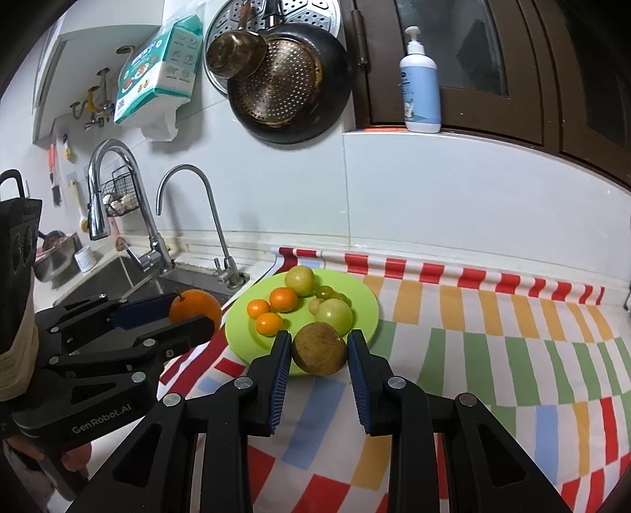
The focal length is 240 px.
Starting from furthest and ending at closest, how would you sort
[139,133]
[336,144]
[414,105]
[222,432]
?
[139,133] > [336,144] > [414,105] > [222,432]

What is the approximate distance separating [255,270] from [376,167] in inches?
12.16

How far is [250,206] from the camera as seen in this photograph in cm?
48.1

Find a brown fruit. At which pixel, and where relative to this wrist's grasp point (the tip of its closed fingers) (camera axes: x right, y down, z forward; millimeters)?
(320, 348), offset (0, -1, -21)

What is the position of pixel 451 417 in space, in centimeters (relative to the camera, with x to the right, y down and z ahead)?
(4.4, 4.8, 6.1)

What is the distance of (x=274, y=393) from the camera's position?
3.01 inches

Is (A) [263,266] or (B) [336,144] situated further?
(A) [263,266]

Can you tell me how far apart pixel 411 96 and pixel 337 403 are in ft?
1.377

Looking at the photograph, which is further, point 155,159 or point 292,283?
point 155,159

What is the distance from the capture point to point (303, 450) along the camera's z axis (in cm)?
18.6

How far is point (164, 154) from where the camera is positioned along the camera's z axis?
491mm

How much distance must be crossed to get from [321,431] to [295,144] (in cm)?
41.4

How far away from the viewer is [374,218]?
1.303ft

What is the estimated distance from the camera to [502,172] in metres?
0.267

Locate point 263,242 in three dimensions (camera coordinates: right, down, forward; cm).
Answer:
(-11.8, -6.3, 50.7)

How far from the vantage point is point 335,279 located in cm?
40.0

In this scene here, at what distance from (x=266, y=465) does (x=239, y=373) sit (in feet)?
0.406

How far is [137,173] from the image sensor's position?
0.433m
